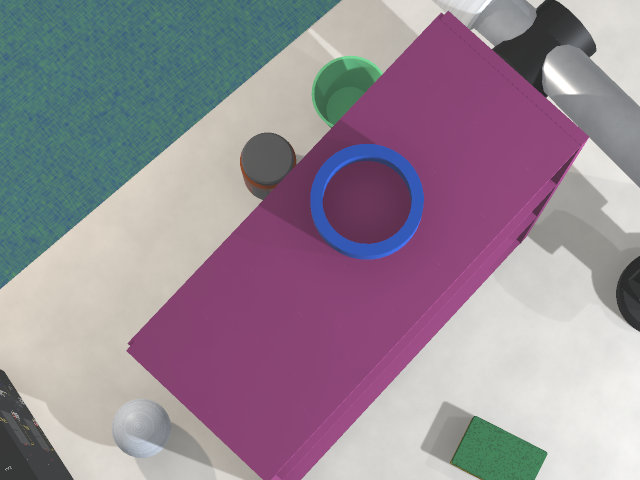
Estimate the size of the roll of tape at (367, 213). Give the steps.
Actual size ≈ 9.9 cm
Edges: (367, 144), (367, 259)
Size in the image = 259 - 144 = 115 px
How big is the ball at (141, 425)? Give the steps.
Actual size ≈ 6.5 cm
Edges: (141, 399), (141, 457)
Size in the image = 457 - 399 = 58 px
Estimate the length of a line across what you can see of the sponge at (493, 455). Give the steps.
Actual size ≈ 9.4 cm
Edges: (461, 439), (536, 476)
Size in the image = sqrt((536 - 461)^2 + (476 - 439)^2) = 84 px
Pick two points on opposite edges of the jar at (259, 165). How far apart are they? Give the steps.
Actual size ≈ 6.6 cm
Edges: (245, 181), (285, 139)
Size in the image = sqrt((285 - 245)^2 + (181 - 139)^2) = 58 px
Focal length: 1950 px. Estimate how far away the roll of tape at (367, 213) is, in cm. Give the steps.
Depth = focal length * actual size / size in the image = 1950 * 9.9 / 115 = 167.9 cm
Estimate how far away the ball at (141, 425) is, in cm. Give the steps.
Depth = focal length * actual size / size in the image = 1950 * 6.5 / 58 = 218.5 cm
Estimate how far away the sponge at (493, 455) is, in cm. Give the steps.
Depth = focal length * actual size / size in the image = 1950 * 9.4 / 84 = 218.2 cm
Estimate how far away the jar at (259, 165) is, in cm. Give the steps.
Depth = focal length * actual size / size in the image = 1950 * 6.6 / 58 = 221.9 cm
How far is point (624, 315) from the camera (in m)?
2.230
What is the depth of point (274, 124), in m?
2.284
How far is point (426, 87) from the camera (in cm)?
169.1
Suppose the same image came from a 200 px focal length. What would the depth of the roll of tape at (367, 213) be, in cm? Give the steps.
Depth = focal length * actual size / size in the image = 200 * 9.9 / 115 = 17.2 cm
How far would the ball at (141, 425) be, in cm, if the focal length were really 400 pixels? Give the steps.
Depth = focal length * actual size / size in the image = 400 * 6.5 / 58 = 44.8 cm
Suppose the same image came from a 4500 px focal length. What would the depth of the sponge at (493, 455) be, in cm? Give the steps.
Depth = focal length * actual size / size in the image = 4500 * 9.4 / 84 = 503.6 cm
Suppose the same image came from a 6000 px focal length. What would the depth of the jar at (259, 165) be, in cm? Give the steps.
Depth = focal length * actual size / size in the image = 6000 * 6.6 / 58 = 682.8 cm
